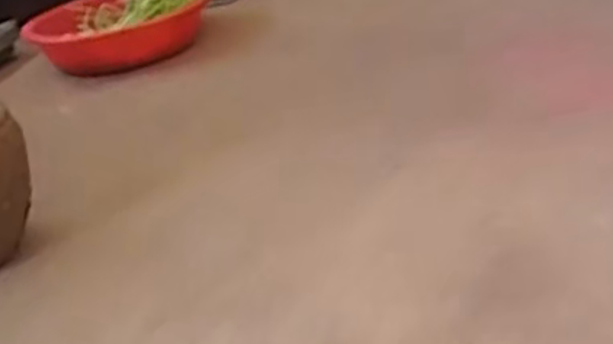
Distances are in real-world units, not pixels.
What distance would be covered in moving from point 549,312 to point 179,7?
5.587ft

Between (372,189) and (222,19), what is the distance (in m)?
1.501

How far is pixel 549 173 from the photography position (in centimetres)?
157.9

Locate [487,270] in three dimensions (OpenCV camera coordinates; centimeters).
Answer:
(31.7, 17.3, 144.6)

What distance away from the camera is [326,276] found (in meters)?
1.485

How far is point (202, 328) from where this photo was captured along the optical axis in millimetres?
1309

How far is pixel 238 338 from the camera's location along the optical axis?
4.145ft

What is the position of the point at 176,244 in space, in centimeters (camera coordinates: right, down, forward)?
(-24.1, 13.4, 151.4)

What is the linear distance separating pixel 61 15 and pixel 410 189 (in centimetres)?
144.2

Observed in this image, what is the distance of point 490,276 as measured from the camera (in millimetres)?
1438

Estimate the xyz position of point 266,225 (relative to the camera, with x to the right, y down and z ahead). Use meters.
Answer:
(-0.076, 0.101, 1.541)

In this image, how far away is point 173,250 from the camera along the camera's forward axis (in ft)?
4.956

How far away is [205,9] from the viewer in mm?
2785

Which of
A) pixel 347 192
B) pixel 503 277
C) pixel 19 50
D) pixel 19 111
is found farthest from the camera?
pixel 19 50

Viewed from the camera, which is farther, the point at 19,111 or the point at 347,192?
the point at 19,111

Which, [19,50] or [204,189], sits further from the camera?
[19,50]

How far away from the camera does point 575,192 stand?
5.087ft

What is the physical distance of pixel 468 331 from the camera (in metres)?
1.206

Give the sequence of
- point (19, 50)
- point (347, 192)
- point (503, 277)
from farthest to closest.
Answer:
point (19, 50) → point (347, 192) → point (503, 277)

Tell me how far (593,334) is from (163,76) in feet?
6.332

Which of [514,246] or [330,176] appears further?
[330,176]

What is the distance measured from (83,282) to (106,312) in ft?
0.252

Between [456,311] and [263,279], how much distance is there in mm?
344
